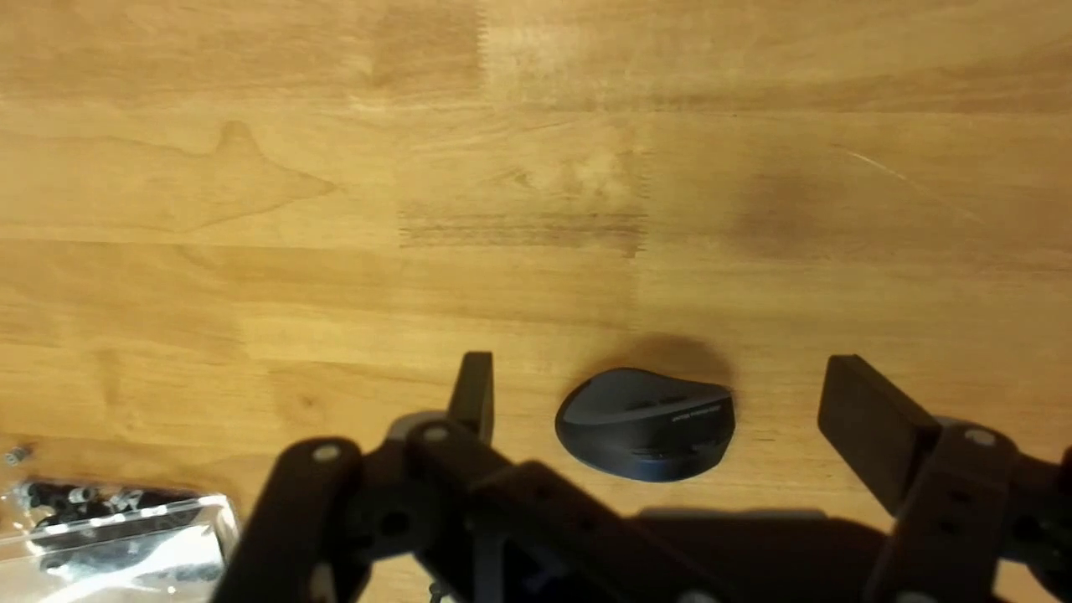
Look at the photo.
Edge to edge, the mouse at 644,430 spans 6.4cm.
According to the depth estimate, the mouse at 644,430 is 34.1cm from the camera.
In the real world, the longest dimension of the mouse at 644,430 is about 10.1cm.
